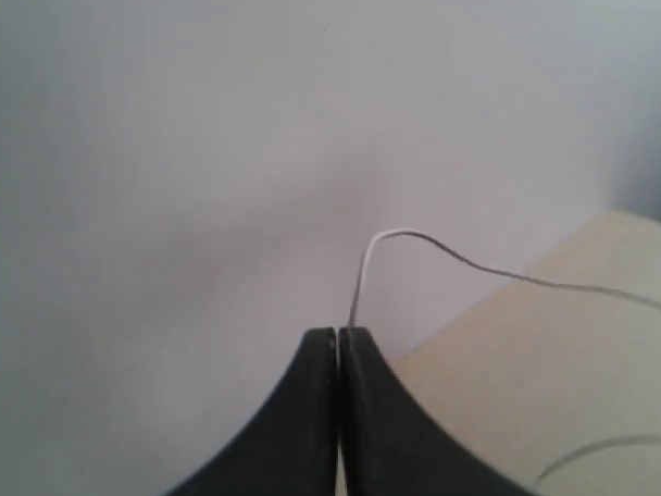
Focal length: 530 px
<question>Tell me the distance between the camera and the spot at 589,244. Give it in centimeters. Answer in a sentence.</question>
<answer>From the viewpoint of this photo, the spot at 589,244 is 105 cm away.</answer>
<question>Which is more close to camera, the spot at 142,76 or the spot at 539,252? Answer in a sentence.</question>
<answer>In the depth comparison of the spot at 142,76 and the spot at 539,252, the closer one is the spot at 142,76.</answer>
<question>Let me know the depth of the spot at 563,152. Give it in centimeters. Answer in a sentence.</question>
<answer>In this image, the depth of the spot at 563,152 is roughly 94 cm.</answer>
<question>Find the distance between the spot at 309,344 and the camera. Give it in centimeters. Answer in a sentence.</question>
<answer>The spot at 309,344 appears at a camera distance of 11 cm.</answer>
